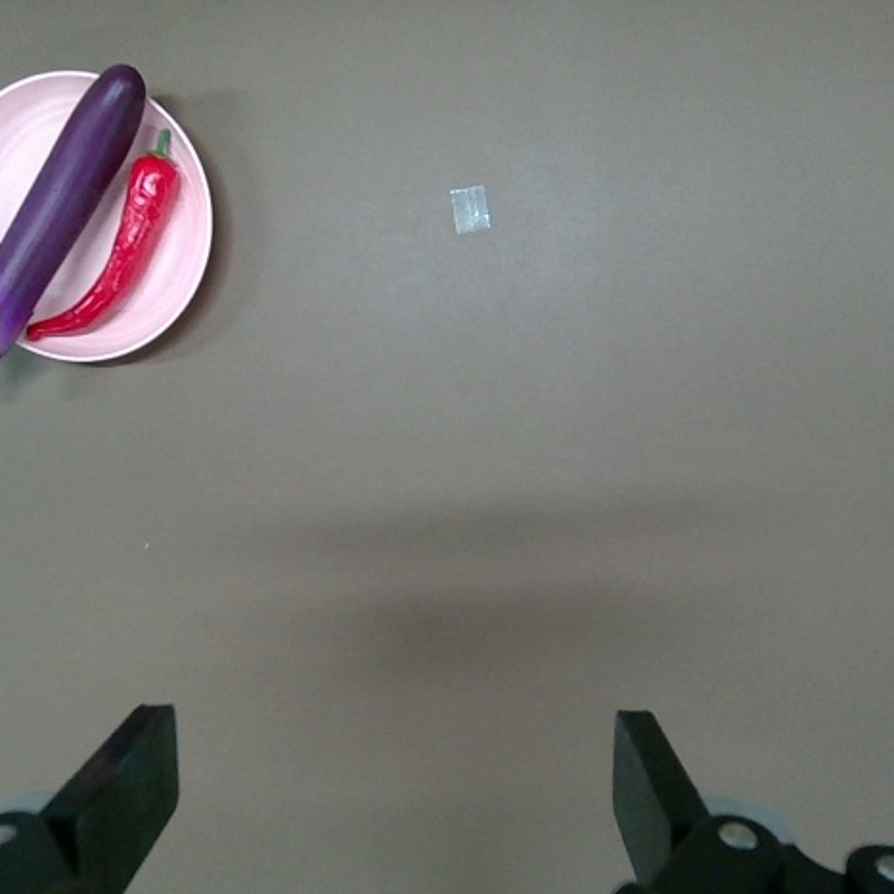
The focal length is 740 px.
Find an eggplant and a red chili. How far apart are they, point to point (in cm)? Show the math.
Eggplant: at (89, 152), depth ≈ 47.8 cm
Red chili: at (154, 175), depth ≈ 50.7 cm
Difference in the image plane ≈ 3.1 cm
Depth difference = 50.7 - 47.8 = 2.9 cm
Distance = sqrt(difference in the image plane^2 + depth difference^2) = sqrt(3.1^2 + 2.9^2) = 4.2 cm
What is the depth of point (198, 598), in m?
0.571
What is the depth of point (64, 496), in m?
0.570
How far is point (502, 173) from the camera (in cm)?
51.6
